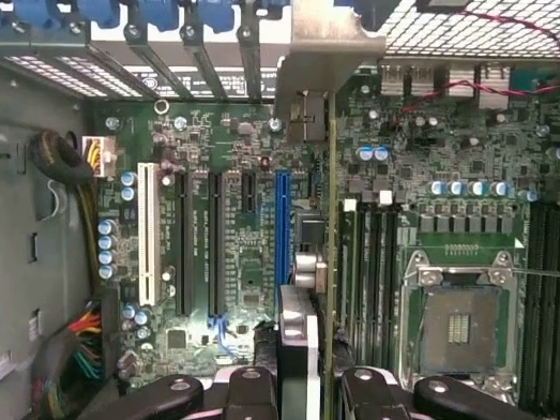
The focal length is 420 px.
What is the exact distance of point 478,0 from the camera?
0.15 metres

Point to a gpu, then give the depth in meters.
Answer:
[299,345], 0.122 meters

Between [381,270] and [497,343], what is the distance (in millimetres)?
91

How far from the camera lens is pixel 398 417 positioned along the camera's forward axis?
8.6 cm

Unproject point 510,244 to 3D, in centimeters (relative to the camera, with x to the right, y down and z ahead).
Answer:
(14.8, 2.2, 27.1)

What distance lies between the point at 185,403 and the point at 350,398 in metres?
0.04

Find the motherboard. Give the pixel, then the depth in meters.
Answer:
(235, 226), 0.264 meters

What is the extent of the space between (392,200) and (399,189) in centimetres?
1.2

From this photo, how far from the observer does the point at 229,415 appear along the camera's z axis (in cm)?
8.5

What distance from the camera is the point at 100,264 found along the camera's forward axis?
25.8 centimetres

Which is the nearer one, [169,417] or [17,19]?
[169,417]

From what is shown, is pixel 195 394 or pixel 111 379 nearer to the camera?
pixel 195 394

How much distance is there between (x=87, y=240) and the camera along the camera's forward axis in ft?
0.85

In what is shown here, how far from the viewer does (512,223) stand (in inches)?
10.38

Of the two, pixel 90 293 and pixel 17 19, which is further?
pixel 90 293

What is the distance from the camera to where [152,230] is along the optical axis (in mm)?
249

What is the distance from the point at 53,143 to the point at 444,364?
26.4 cm

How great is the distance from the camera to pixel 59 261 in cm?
22.8

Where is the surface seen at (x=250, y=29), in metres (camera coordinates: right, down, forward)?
(-0.011, -0.065, 0.152)
